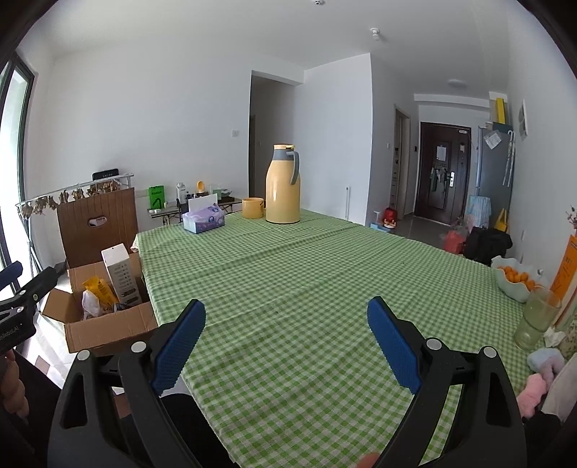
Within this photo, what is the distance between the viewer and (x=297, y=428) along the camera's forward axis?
0.17 m

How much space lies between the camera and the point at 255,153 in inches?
178.96

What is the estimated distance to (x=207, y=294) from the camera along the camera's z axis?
0.42 metres

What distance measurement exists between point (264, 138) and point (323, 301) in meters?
4.47

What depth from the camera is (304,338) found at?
1.034 feet

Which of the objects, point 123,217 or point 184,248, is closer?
point 184,248

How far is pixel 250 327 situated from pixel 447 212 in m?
5.07

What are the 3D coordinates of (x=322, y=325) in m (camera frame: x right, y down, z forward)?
(0.058, 0.144, 0.343)

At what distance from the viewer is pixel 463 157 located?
3.31 metres

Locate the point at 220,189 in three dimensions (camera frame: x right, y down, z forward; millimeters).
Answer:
(-871, -646, 2773)

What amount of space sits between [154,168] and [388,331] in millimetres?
2875

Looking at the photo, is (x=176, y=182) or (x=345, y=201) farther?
(x=345, y=201)

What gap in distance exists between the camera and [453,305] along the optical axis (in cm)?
36.1

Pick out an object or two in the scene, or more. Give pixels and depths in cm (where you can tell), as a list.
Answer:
- grey collar (281,154): 82.3 cm
- short yellow mug (252,208): 94.6 cm
- green-and-white checked tablecloth (324,273): 51.2 cm
- white plastic scrap (90,300)
- lilac tissue box (203,217): 75.9 cm
- pink-and-blue plush toy (541,374)

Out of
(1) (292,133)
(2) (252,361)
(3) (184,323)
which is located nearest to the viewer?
(3) (184,323)

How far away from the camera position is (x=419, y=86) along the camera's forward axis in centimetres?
295.3

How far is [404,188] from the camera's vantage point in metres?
3.94

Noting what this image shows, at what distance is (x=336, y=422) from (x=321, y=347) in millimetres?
127
